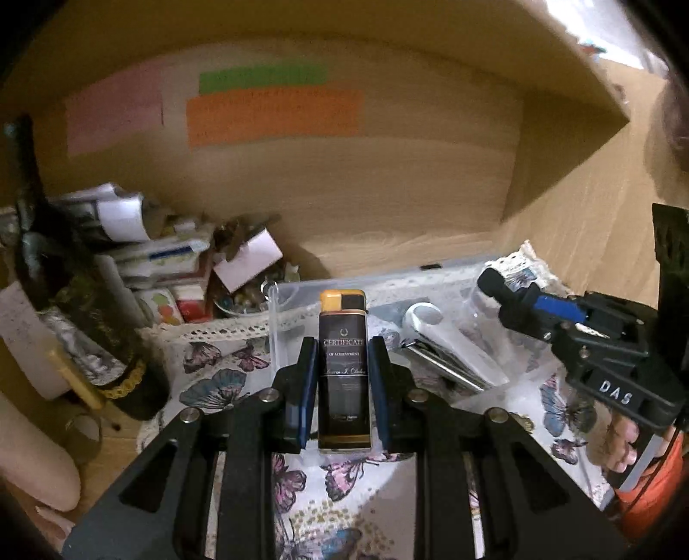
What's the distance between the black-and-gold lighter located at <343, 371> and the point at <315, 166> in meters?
0.265 metres

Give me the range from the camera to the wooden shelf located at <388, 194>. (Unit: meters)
0.357 metres

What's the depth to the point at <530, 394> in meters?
0.223 metres

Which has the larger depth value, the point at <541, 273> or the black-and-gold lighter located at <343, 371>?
The point at <541, 273>

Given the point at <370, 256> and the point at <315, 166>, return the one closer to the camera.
The point at <315, 166>

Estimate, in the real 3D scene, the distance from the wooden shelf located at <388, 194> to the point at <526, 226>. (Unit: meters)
0.280 metres

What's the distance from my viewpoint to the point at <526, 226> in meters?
0.398 metres

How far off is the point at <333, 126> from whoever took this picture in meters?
0.280 metres

